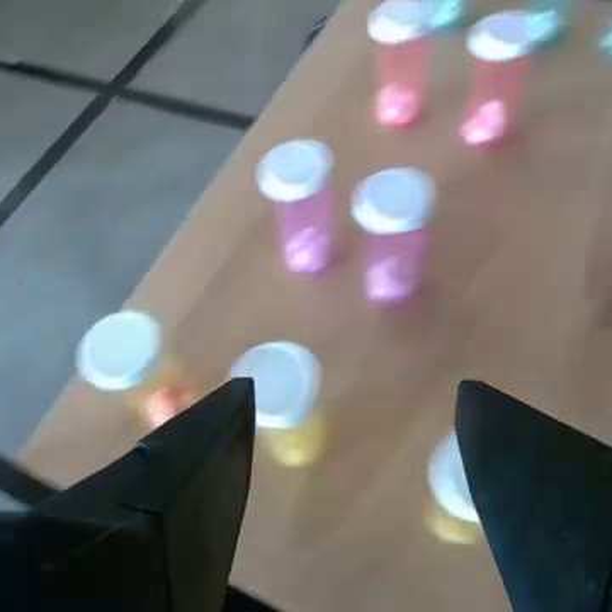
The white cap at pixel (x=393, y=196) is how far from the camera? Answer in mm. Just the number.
203
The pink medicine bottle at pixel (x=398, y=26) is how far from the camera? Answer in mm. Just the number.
262
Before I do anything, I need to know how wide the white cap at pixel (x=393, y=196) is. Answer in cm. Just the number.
3.0
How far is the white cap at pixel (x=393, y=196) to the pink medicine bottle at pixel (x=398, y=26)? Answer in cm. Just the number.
11.2
